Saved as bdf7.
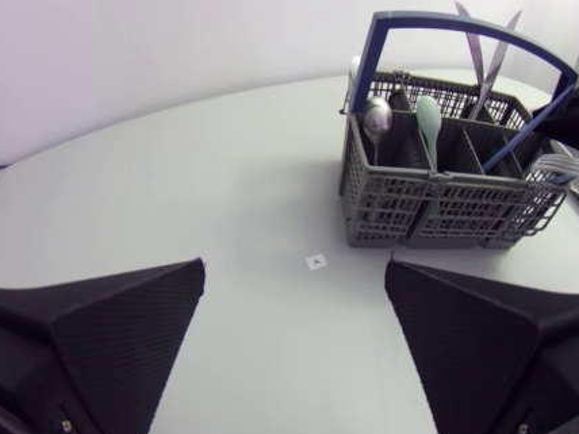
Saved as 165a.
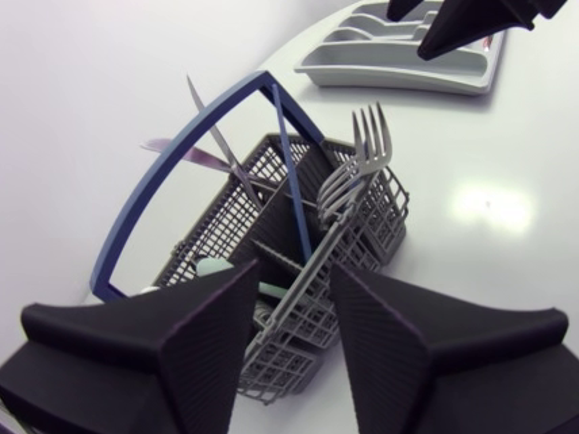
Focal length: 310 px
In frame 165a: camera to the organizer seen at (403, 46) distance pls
The depth is 0.426 metres.
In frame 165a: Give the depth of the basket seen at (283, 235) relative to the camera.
Looks like 0.279 metres.
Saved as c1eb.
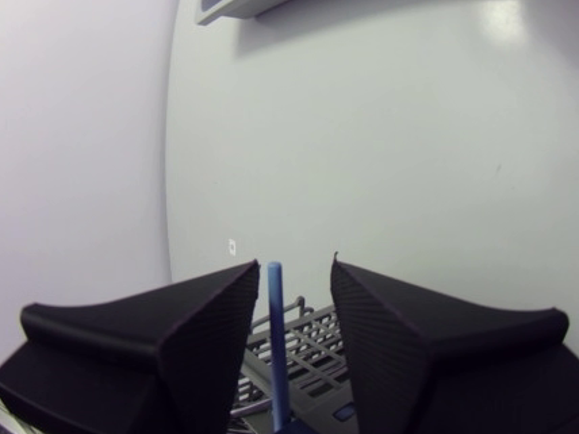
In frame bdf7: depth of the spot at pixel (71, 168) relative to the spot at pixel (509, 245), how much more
The gap is 0.109 metres.
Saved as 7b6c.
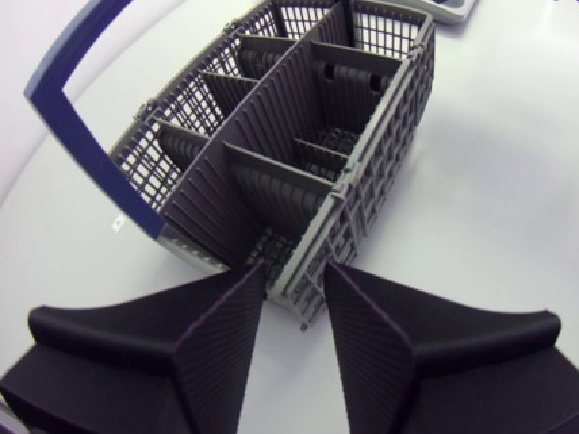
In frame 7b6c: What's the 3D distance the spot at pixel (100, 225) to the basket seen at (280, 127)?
Looks like 0.250 metres.
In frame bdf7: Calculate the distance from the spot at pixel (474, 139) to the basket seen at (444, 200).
Looks like 0.109 metres.
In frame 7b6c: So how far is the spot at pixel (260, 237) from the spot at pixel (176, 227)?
I'd say 0.083 metres.
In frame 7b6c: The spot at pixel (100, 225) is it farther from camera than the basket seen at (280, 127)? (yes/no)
Yes
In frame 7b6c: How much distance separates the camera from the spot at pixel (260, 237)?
It's roughly 0.231 metres from the lens.
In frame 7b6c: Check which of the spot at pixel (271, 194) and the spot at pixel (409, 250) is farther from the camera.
My answer is the spot at pixel (409, 250).
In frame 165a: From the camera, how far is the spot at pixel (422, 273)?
That's 0.279 metres.
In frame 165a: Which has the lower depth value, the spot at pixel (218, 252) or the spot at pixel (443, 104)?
That would be the spot at pixel (218, 252).
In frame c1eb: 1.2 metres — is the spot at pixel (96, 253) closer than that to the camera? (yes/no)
Yes
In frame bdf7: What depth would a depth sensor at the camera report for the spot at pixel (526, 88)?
Somewhere near 0.618 metres.
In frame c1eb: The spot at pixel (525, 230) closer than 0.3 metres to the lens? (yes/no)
Yes
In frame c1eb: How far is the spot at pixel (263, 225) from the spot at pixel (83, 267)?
Best guess: 0.414 metres.
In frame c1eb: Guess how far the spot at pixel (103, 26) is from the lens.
Estimated at 0.412 metres.
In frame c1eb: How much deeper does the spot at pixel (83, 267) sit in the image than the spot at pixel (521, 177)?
The gap is 0.359 metres.
